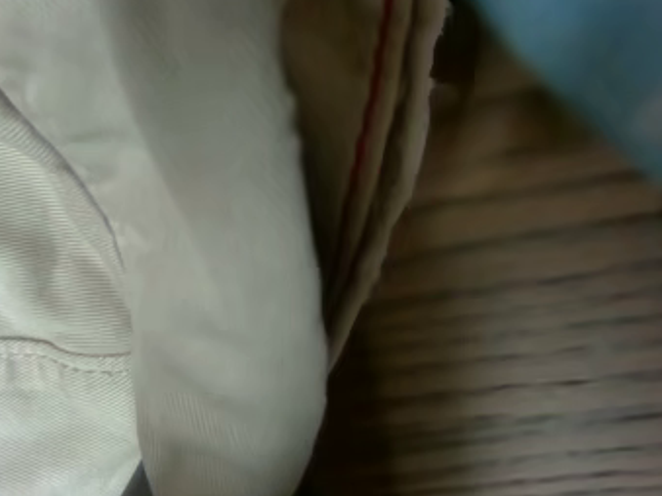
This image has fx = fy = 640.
[request] What is the distance between the surface at x=256, y=127 and the surface at x=475, y=260, measured point to point?
[reply] Estimated: 59 mm.
[request] Compute the norm of the vector from the surface at x=618, y=51 to the surface at x=651, y=84.
[reply] My estimate is 7 mm.
[request] Check which of the surface at x=651, y=84 and the surface at x=375, y=414 is farther from the camera.
[reply] The more distant is the surface at x=375, y=414.
[request] How much distance separates the camera from the surface at x=475, y=260?
[reply] Roughly 130 mm.
[request] Of the two, the surface at x=618, y=51 and the surface at x=166, y=485, which is closest to the camera?
[reply] The surface at x=166, y=485 is the nearer one.
[request] depth from camera for the surface at x=256, y=127
[reply] Depth: 89 mm.
[request] I'd like the distance from the camera to the surface at x=159, y=108.
[reply] 87 mm, roughly.
